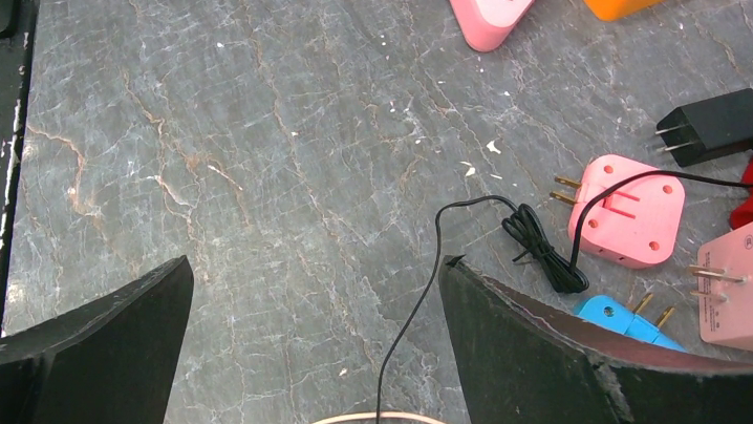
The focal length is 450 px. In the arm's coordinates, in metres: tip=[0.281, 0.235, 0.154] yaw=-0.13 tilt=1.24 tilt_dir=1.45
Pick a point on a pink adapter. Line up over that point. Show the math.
Pink adapter: at (731, 269)
Going straight down, the gripper lands at: (329, 322)
Offset right in the picture ≈ 0.224 m
Offset up in the picture ≈ 0.021 m
Picture right, in the arm's axes = (cos(yaw), sin(yaw)) = (cos(-0.13), sin(-0.13)) = (0.992, -0.130)
Picture up, in the arm's axes = (-sin(yaw), cos(yaw)) = (0.130, 0.992)
Move = offset right · picture right + offset up · picture up = 0.224 · (0.992, -0.130) + 0.021 · (0.130, 0.992) = (0.225, -0.008) m
Goal = tip + move = (0.281, 0.235) + (0.225, -0.008) = (0.506, 0.227) m
Length of the move = √(0.225² + (-0.008)²) = 0.225 m
Already lined up (within 0.02 m)? 0.225 ≥ 0.02, so no
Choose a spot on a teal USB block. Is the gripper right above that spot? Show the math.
Teal USB block: at (601, 311)
Going straight down, the gripper lands at: (329, 322)
Offset right in the picture ≈ 0.158 m
Offset up in the picture ≈ 0.003 m
Picture right, in the arm's axes = (cos(yaw), sin(yaw)) = (cos(-0.13), sin(-0.13)) = (0.992, -0.130)
Picture up, in the arm's axes = (-sin(yaw), cos(yaw)) = (0.130, 0.992)
Move = offset right · picture right + offset up · picture up = 0.158 · (0.992, -0.130) + 0.003 · (0.130, 0.992) = (0.157, -0.018) m
Goal = tip + move = (0.281, 0.235) + (0.157, -0.018) = (0.438, 0.217) m
Length of the move = √(0.157² + (-0.018)²) = 0.158 m
Lined up (within 0.02 m)? 0.158 ≥ 0.02, so no
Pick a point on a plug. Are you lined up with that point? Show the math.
Plug: at (631, 225)
Going straight down, the gripper lands at: (329, 322)
Offset right in the picture ≈ 0.187 m
Offset up in the picture ≈ 0.054 m
Picture right, in the arm's axes = (cos(yaw), sin(yaw)) = (cos(-0.13), sin(-0.13)) = (0.992, -0.130)
Picture up, in the arm's axes = (-sin(yaw), cos(yaw)) = (0.130, 0.992)
Move = offset right · picture right + offset up · picture up = 0.187 · (0.992, -0.130) + 0.054 · (0.130, 0.992) = (0.193, 0.029) m
Goal = tip + move = (0.281, 0.235) + (0.193, 0.029) = (0.474, 0.264) m
Length of the move = √(0.193² + 0.029²) = 0.195 m
Lined up (within 0.02 m)? 0.195 ≥ 0.02, so no
